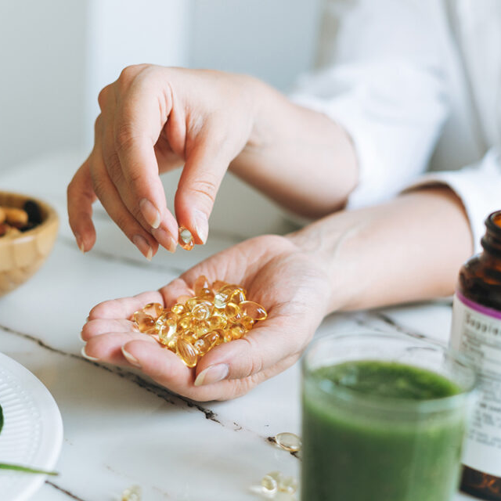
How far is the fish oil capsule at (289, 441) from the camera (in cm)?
67.4
